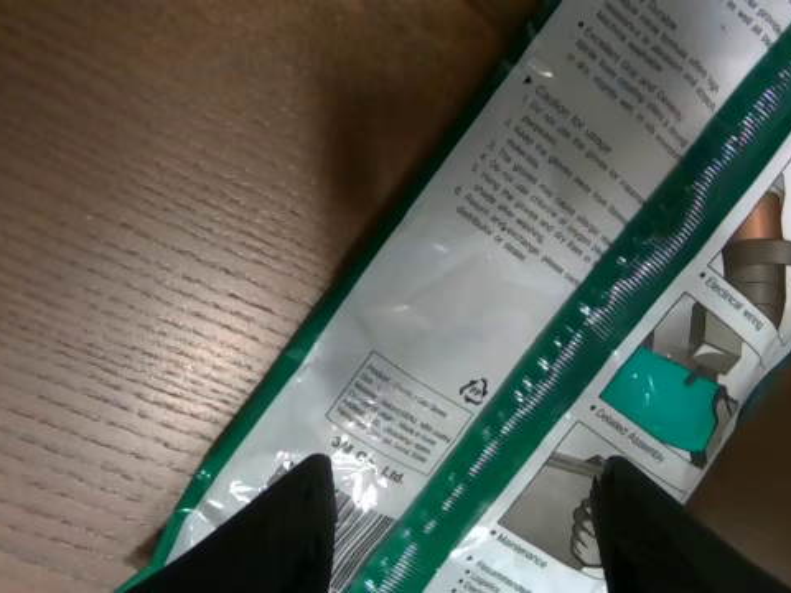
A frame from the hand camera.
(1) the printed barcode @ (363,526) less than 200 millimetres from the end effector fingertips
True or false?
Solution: true
